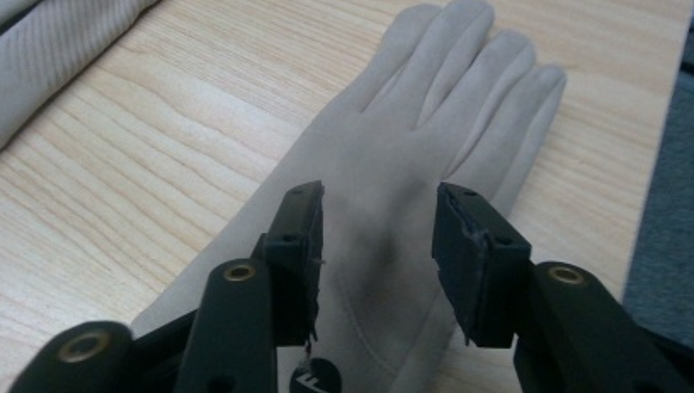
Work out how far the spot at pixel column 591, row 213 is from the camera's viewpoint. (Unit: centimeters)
14.5
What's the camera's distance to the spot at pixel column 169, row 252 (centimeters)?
13.5
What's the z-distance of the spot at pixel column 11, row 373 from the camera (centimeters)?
11.8
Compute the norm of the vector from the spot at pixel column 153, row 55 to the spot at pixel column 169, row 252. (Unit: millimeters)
100
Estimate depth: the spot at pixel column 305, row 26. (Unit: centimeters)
18.4
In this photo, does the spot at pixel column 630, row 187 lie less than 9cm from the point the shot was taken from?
No
